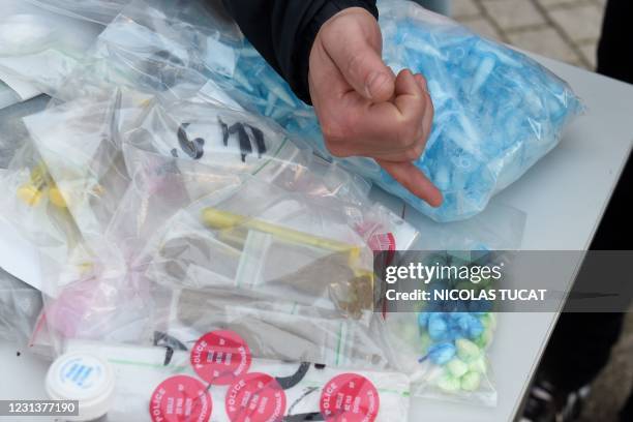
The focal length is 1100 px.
Q: How far from the camera would you say the point at (162, 307) is?
(A) 85 centimetres (B) 140 centimetres (C) 32 centimetres (D) 52 centimetres
A: A
Q: How far does the point at (127, 1) lie from the point of view of this shot?
(A) 175 centimetres (B) 107 centimetres
A: B
Q: Range to the red police sticker located at (220, 357)?
(A) 234 centimetres (B) 392 centimetres (C) 83 centimetres (D) 140 centimetres
A: C
Q: What's the distance from my viewpoint to the point at (288, 341)?
(A) 45 centimetres (B) 84 centimetres
A: B
Q: What's the camera's distance to the point at (123, 273)?
(A) 86 centimetres (B) 59 centimetres (C) 41 centimetres (D) 28 centimetres
A: A
Q: what is distance between the red police sticker located at (220, 357) and the point at (288, 341)
(A) 11 centimetres (B) 5 centimetres (C) 3 centimetres
A: B
